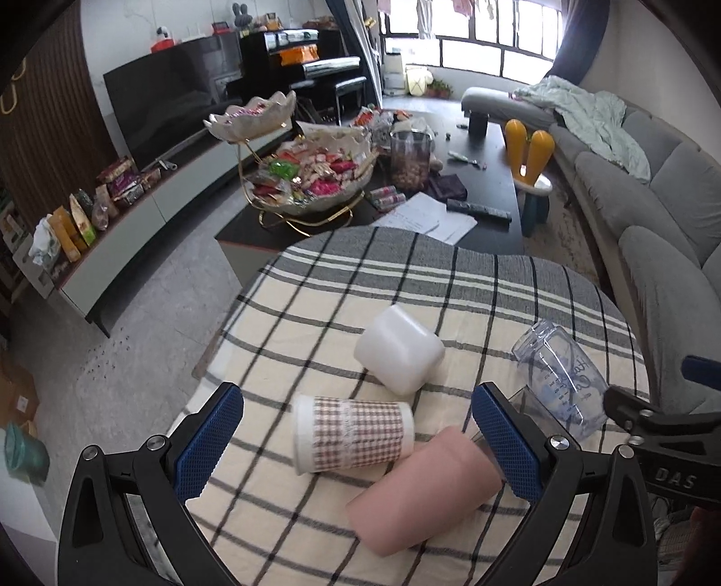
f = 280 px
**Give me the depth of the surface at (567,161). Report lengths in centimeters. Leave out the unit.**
115.7

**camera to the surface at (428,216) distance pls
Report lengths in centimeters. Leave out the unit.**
56.5

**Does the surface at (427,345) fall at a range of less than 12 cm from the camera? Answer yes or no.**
No.

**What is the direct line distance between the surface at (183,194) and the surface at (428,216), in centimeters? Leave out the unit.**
135.6

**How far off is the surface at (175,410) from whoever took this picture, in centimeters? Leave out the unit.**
75.5

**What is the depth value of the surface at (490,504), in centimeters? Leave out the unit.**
18.7

